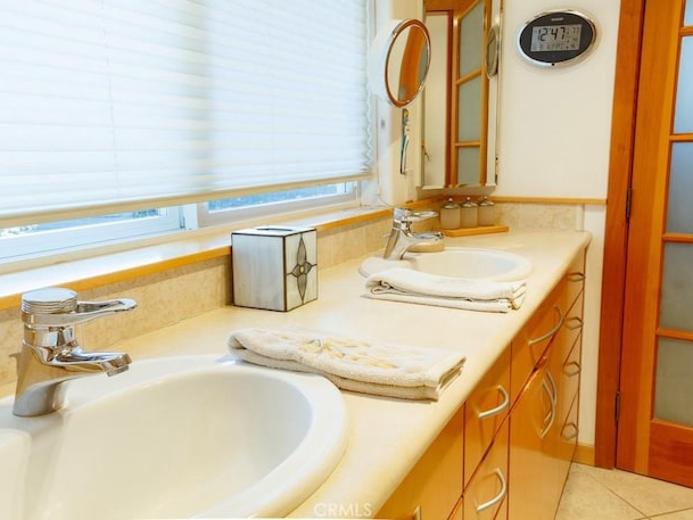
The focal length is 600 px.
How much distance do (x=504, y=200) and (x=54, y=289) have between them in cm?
196

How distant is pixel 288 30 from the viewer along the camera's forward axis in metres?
1.71

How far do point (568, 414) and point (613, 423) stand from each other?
33cm

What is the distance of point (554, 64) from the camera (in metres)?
2.23

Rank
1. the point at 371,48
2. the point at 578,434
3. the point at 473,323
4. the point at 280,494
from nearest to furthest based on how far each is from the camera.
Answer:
1. the point at 280,494
2. the point at 473,323
3. the point at 371,48
4. the point at 578,434

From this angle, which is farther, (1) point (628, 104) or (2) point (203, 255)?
(1) point (628, 104)

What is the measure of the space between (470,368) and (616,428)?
1714 millimetres

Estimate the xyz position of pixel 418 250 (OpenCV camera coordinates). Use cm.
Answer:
(21, -3, 179)

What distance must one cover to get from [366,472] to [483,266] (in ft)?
4.28

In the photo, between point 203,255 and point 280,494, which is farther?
point 203,255

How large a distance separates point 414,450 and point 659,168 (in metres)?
1.79

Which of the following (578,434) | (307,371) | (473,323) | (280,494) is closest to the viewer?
(280,494)

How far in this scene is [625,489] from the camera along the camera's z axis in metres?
2.22

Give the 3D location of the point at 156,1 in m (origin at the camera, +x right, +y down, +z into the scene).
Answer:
(-0.40, -0.55, 1.28)

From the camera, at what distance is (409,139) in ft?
7.20

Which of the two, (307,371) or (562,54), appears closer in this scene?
(307,371)

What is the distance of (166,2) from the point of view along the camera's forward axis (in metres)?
1.31

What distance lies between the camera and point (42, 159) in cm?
107

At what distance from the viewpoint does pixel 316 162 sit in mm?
1907

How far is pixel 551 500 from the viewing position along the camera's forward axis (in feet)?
5.97

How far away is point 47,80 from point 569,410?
191 cm

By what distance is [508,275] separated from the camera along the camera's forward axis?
1.48m

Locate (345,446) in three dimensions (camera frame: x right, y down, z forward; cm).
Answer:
(0, 20, 66)
